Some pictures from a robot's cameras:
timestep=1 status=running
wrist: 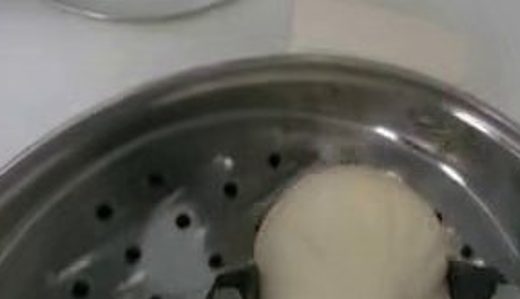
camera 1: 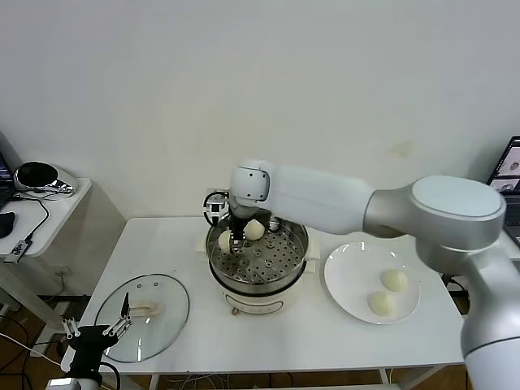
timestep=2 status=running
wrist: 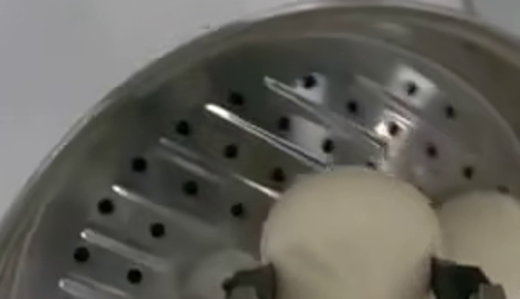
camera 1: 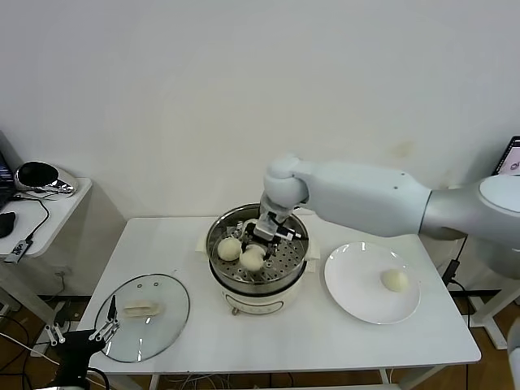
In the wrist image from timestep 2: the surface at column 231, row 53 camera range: 27 centimetres
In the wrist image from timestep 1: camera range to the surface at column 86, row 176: 26 centimetres
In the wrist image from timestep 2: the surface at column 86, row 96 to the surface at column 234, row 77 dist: 17 centimetres
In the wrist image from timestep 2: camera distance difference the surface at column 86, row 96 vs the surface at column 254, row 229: 12 centimetres
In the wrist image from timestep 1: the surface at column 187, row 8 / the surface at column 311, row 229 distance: 26 centimetres
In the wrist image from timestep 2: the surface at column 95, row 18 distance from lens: 41 centimetres
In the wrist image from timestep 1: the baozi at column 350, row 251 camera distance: 22 centimetres
